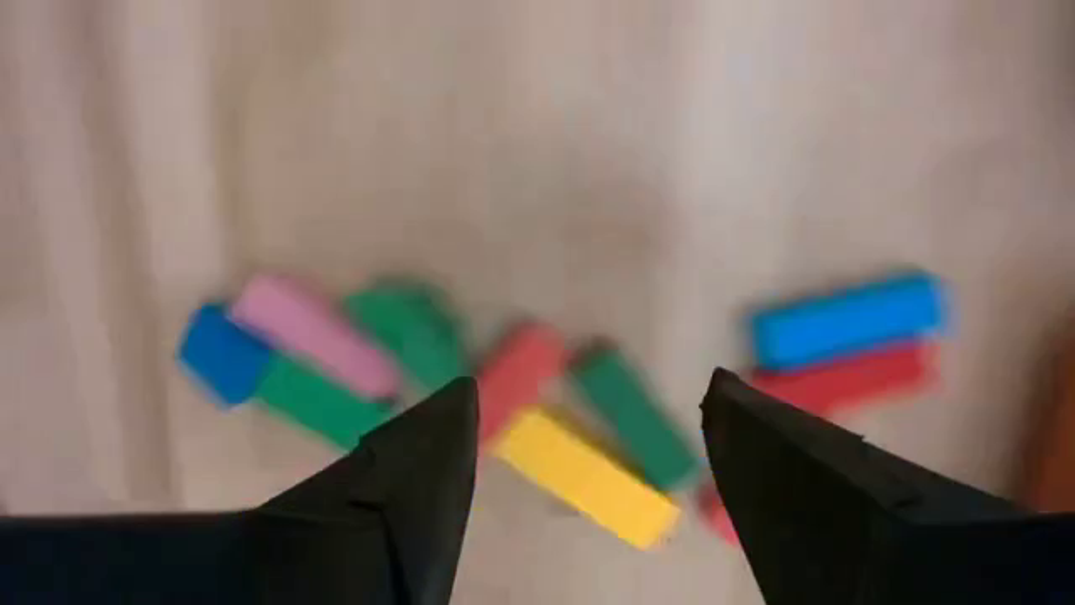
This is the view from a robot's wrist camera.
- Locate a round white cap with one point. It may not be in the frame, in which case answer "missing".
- missing
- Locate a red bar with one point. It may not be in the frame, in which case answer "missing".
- (519, 377)
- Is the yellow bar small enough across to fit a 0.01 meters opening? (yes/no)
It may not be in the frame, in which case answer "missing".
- no
